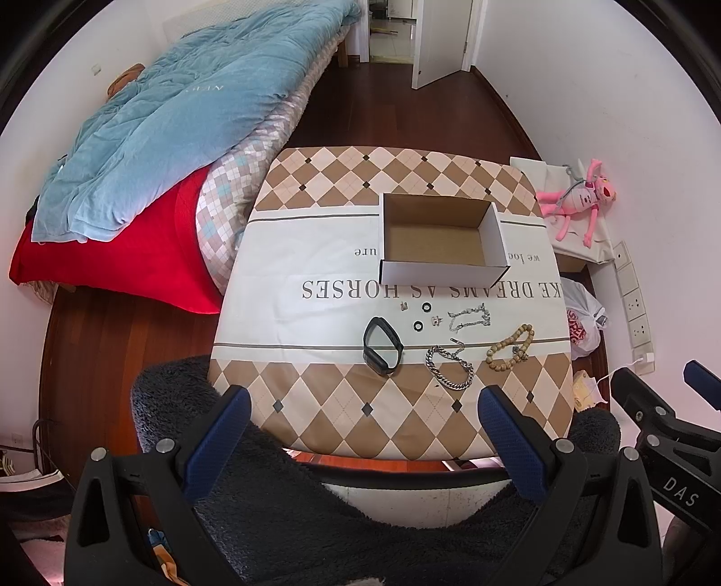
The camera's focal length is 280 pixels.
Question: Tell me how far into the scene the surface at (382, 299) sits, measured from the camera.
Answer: About 16.0in.

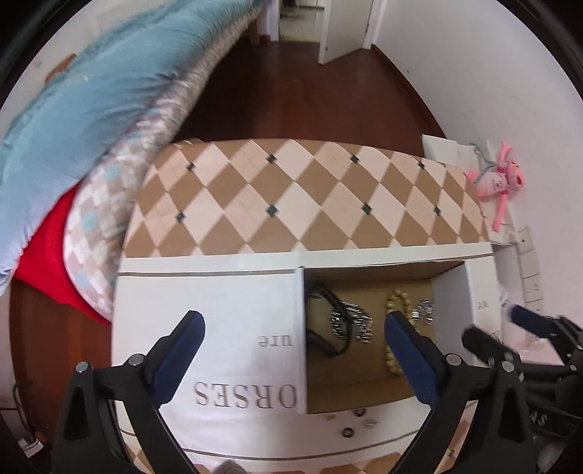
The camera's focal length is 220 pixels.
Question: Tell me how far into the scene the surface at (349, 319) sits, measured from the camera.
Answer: About 8.5in.

